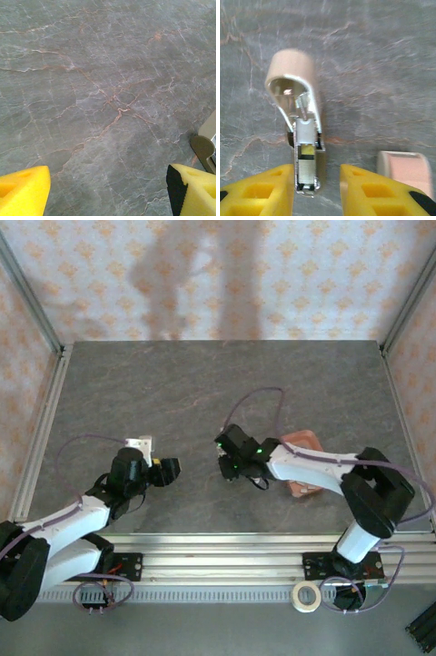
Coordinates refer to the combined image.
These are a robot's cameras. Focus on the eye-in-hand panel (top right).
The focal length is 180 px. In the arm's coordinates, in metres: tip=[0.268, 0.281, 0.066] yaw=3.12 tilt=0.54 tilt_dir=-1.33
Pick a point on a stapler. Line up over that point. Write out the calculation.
Stapler: at (292, 71)
Where the gripper would land: (326, 154)
Gap right in the picture ≈ -0.008 m
Gap up in the picture ≈ 0.049 m
Picture right, in the arm's axes = (cos(yaw), sin(yaw)) = (cos(3.12), sin(3.12)) = (-1.000, 0.022)
Picture up, in the arm's axes = (-sin(yaw), cos(yaw)) = (-0.022, -1.000)
Move = gap right × picture right + gap up × picture up = -0.008 × (-1.000, 0.022) + 0.049 × (-0.022, -1.000) = (0.007, -0.049) m
Target = tip + move = (0.268, 0.281) + (0.007, -0.049) = (0.275, 0.232) m
Distance to move = √(0.007² + (-0.049)²) = 0.049 m
Lined up before the move (within 0.02 m)? 0.049 ≥ 0.02, so no
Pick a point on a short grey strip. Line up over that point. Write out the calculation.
Short grey strip: at (306, 165)
Where the gripper would land: (326, 154)
Gap right in the picture ≈ -0.014 m
Gap up in the picture ≈ -0.005 m
Picture right, in the arm's axes = (cos(yaw), sin(yaw)) = (cos(3.12), sin(3.12)) = (-1.000, 0.022)
Picture up, in the arm's axes = (-sin(yaw), cos(yaw)) = (-0.022, -1.000)
Move = gap right × picture right + gap up × picture up = -0.014 × (-1.000, 0.022) + (-0.005) × (-0.022, -1.000) = (0.014, 0.005) m
Target = tip + move = (0.268, 0.281) + (0.014, 0.005) = (0.282, 0.286) m
Distance to move = √(0.014² + 0.005²) = 0.015 m
Lined up before the move (within 0.02 m)? 0.015 < 0.02, so yes
